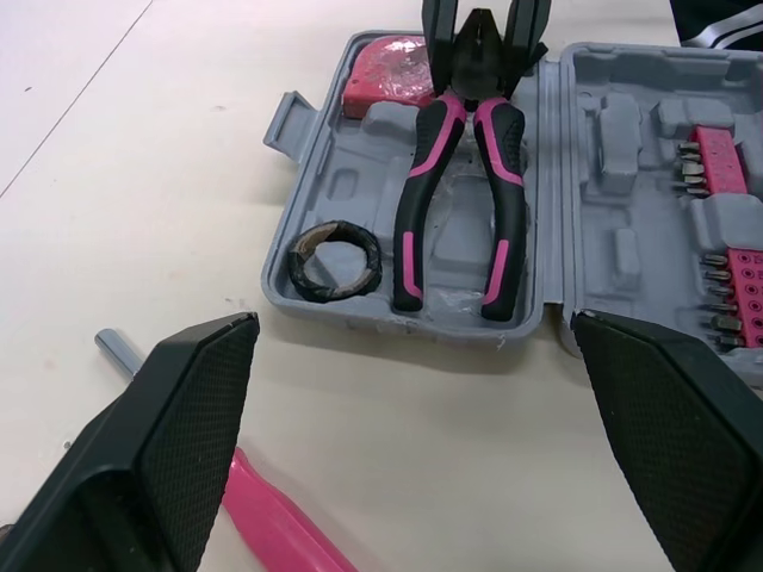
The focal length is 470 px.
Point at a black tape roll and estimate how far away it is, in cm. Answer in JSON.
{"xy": [337, 231], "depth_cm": 22.5}
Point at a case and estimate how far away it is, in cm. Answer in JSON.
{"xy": [618, 241], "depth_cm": 21.5}
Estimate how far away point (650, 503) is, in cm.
7.5
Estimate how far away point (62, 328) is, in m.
0.238
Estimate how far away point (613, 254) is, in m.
0.214
